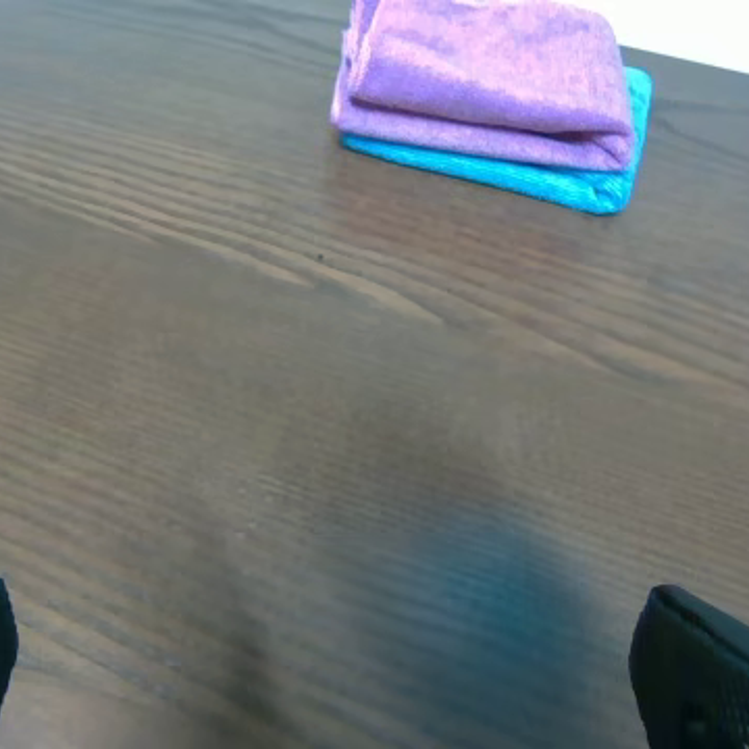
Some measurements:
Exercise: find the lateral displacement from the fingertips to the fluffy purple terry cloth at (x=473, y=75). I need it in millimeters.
right 76 millimeters

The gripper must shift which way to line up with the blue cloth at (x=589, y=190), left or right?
right

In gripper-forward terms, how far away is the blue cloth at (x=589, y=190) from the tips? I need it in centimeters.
28.7 centimeters

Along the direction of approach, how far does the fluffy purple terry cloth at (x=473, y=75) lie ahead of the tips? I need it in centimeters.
29.4 centimeters

